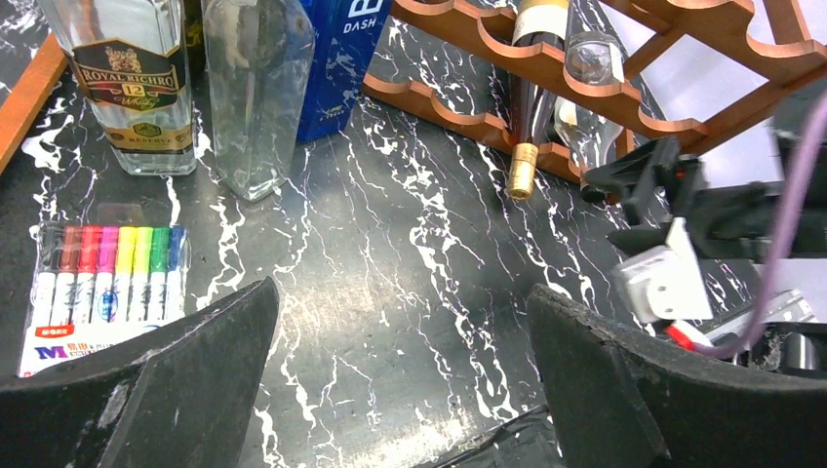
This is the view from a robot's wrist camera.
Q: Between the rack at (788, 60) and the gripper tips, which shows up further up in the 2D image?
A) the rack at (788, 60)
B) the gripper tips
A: A
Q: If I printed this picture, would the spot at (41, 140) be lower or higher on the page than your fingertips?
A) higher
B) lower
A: A
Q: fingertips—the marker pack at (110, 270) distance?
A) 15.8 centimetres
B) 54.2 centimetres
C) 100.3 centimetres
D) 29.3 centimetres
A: D
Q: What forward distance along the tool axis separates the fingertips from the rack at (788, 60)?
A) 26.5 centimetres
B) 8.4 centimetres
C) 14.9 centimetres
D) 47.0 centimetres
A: A
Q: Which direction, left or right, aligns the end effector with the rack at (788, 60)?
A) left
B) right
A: B
